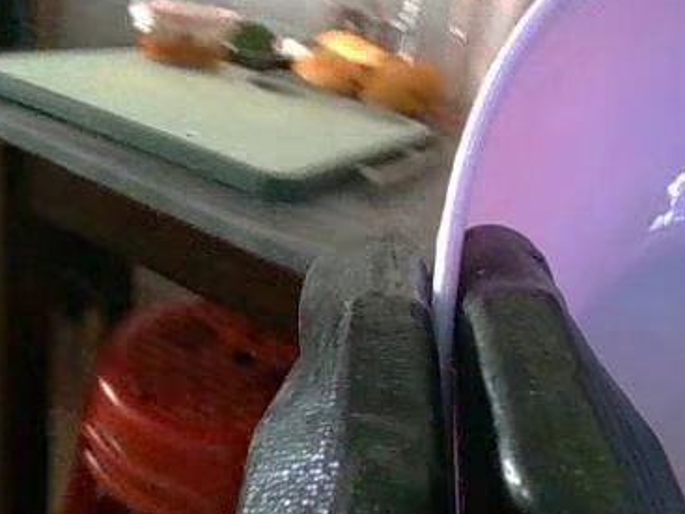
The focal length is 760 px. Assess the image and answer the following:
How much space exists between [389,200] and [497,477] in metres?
0.528

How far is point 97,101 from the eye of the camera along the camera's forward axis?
0.643 metres

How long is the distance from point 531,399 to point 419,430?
0.010 metres

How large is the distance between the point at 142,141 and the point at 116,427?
1.011 feet

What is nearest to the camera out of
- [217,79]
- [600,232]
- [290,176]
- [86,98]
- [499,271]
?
[499,271]

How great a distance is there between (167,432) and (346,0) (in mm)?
621

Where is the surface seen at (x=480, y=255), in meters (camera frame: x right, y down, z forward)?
(0.016, 0.000, 0.085)

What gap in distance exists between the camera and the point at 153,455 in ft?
2.470

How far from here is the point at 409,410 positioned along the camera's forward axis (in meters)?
0.063

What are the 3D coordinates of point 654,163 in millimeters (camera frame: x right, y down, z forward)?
(55, -17, 131)

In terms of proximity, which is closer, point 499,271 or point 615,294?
point 499,271

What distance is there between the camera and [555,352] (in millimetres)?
68

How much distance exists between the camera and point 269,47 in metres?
0.903

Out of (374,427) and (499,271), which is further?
(499,271)

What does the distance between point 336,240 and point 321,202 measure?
2.80 inches

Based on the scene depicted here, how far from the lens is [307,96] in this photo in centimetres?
81.0

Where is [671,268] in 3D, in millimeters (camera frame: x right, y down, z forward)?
(61, 2, 137)

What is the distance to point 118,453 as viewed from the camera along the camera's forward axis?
762 mm

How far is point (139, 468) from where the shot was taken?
75.8cm

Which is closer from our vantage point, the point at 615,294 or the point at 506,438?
the point at 506,438

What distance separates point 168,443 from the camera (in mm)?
747

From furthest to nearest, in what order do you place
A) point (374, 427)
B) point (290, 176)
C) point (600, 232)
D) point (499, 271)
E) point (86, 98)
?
point (86, 98), point (290, 176), point (600, 232), point (499, 271), point (374, 427)

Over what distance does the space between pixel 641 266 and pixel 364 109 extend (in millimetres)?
679
